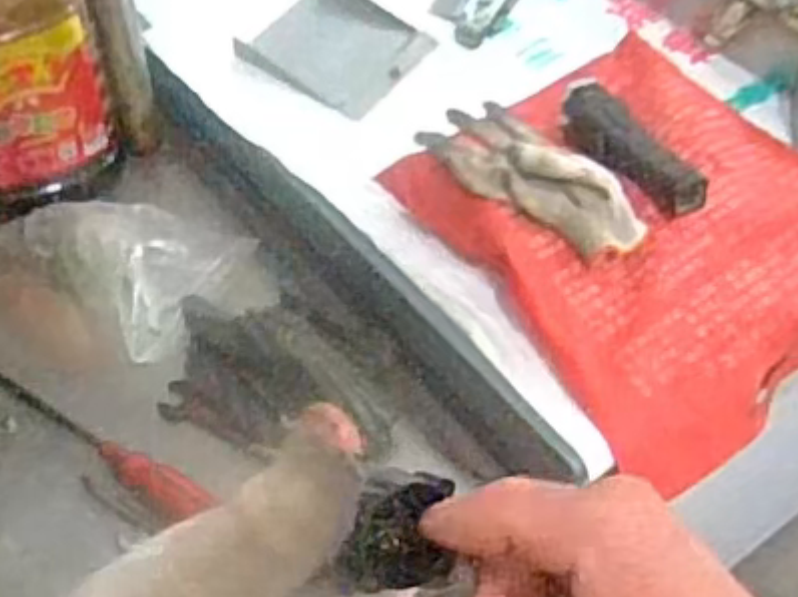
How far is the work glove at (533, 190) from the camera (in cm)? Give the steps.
Edge pixels: (429, 132), (637, 250)
Physical span ≈ 18.6 cm
Span in the image = √((637 − 429)² + (250 − 132)²) = 239 px
Focal length ≈ 1130 px
Distance from the camera = focal length × physical span ÷ span in the image = 1130 × 18.6 ÷ 239 = 87.9 cm
